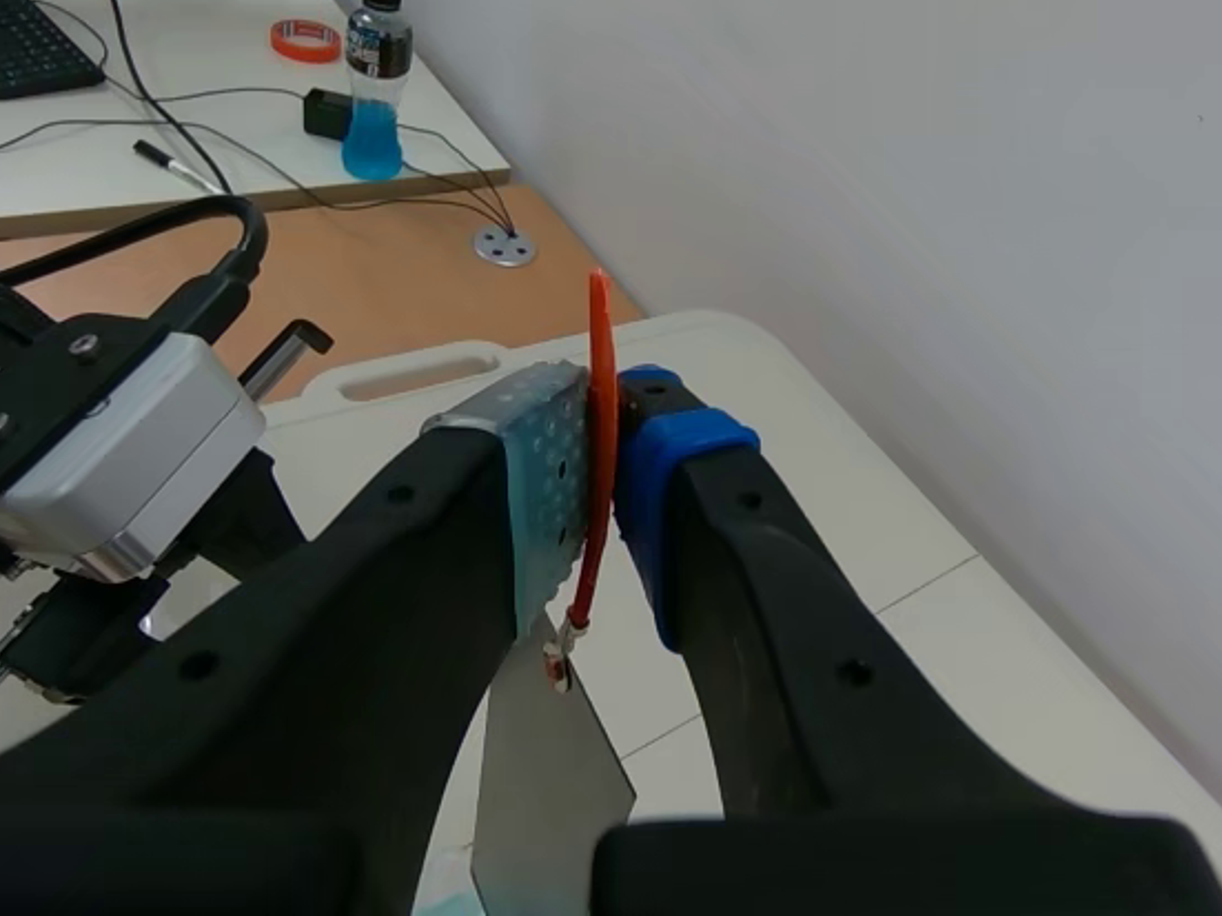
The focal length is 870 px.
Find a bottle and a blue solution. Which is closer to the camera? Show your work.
Bottle: pixel (378, 34), depth: about 92.0 cm
Blue solution: pixel (369, 149), depth: about 102.9 cm
Depths: 92.0 < 102.9
Closer: bottle
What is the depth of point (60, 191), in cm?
87.4
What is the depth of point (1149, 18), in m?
0.526
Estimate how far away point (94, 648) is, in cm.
21.2
